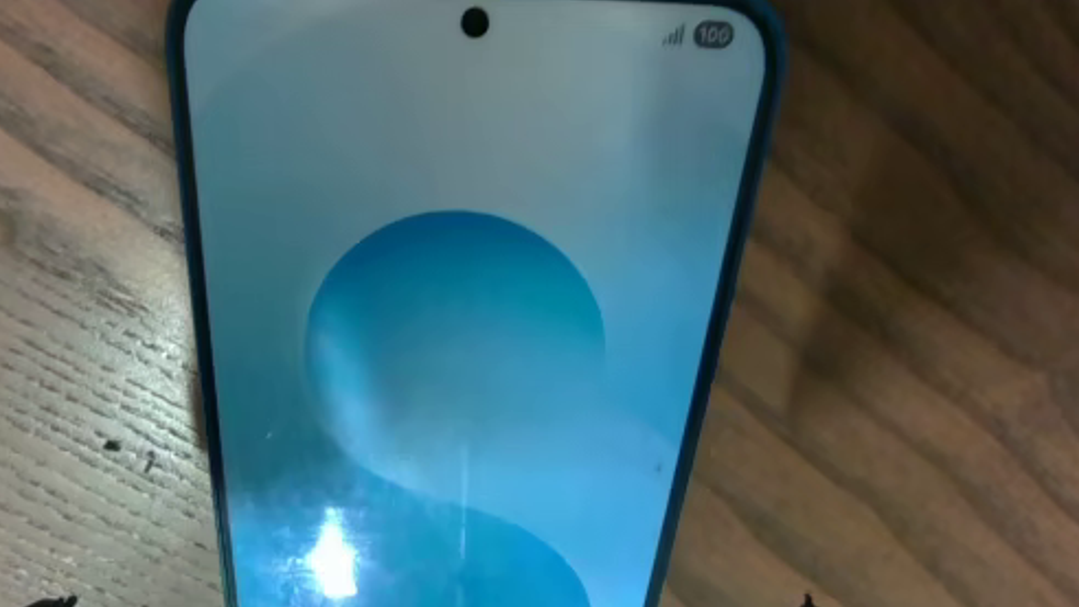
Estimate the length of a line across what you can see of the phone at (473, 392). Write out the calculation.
True size: about 7.6 cm
Opposite edges: (205, 392), (705, 392)
Apparent size = 705 - 205 = 500 px
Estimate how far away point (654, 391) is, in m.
0.107
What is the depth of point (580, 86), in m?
0.089
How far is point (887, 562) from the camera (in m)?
0.132
